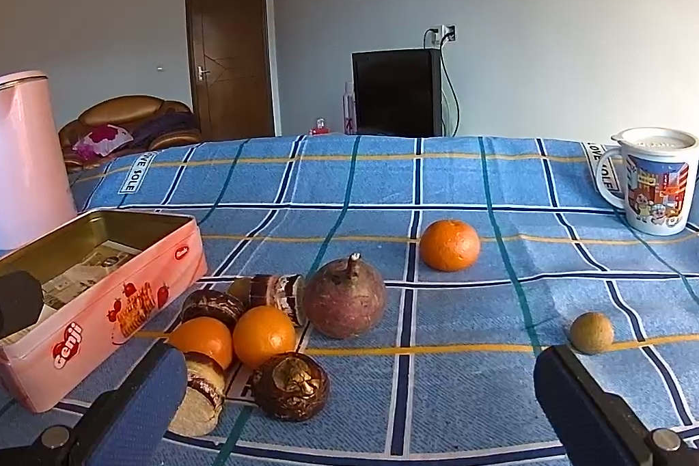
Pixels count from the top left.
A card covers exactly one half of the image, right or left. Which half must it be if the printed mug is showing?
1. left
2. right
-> 1. left
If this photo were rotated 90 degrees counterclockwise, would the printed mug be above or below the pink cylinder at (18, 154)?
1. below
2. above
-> 2. above
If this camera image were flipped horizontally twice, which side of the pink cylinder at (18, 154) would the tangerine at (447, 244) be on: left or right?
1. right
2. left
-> 1. right
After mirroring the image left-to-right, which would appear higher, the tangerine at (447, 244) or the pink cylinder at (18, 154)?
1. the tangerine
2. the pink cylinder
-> 2. the pink cylinder
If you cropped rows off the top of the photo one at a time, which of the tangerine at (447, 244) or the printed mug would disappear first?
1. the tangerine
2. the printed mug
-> 2. the printed mug
